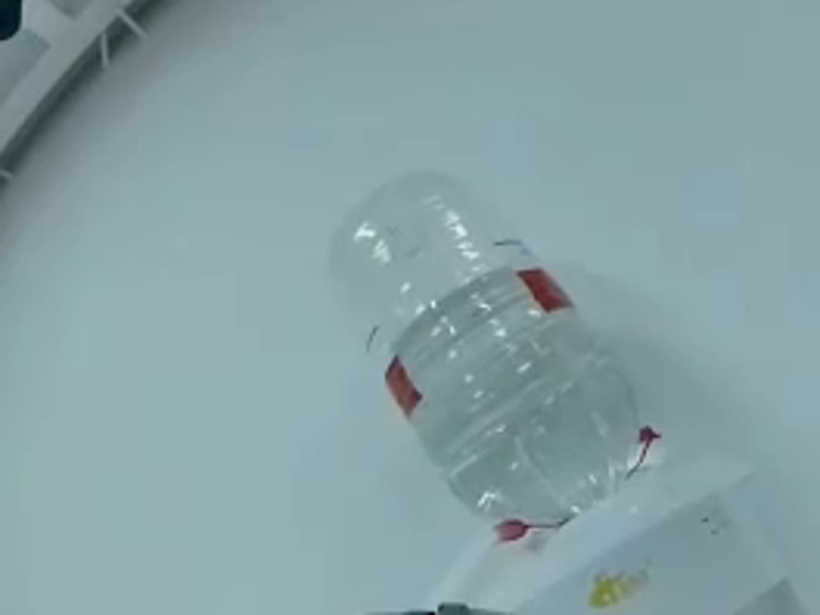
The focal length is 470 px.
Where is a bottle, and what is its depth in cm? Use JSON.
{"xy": [514, 402], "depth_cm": 46.9}
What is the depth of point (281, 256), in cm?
90.4
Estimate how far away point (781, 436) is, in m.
0.633
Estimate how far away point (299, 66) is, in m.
0.964
